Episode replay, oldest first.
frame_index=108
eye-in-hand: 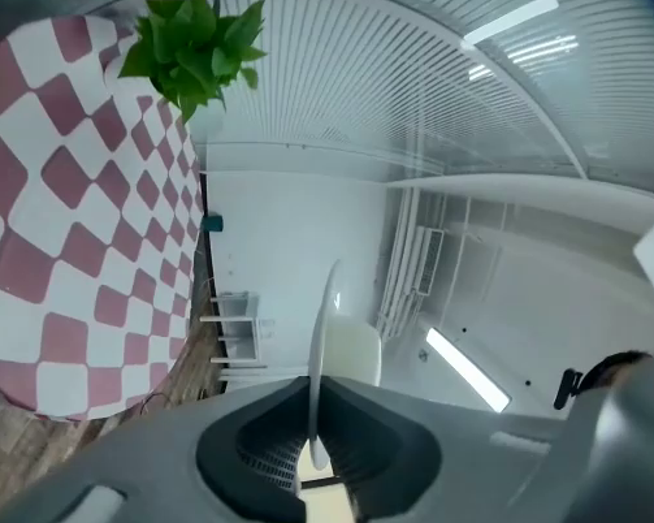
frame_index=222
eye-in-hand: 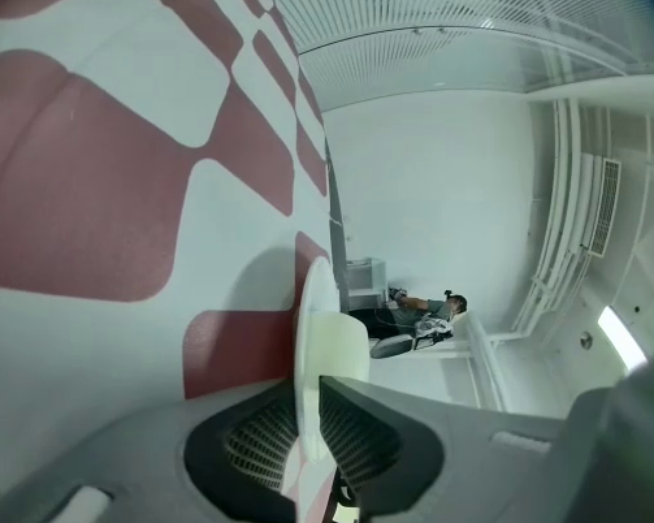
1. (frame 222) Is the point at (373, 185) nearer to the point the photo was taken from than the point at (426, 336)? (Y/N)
N.
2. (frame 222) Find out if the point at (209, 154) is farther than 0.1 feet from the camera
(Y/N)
Y.
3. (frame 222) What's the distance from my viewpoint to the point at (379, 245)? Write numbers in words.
Eight feet.
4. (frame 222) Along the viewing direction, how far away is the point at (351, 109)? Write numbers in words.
Five feet.
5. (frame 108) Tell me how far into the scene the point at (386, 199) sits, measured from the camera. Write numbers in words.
Nine feet.
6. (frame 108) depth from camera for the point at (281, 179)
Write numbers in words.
Eight feet.
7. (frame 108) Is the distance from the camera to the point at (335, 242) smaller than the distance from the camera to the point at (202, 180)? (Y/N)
N.
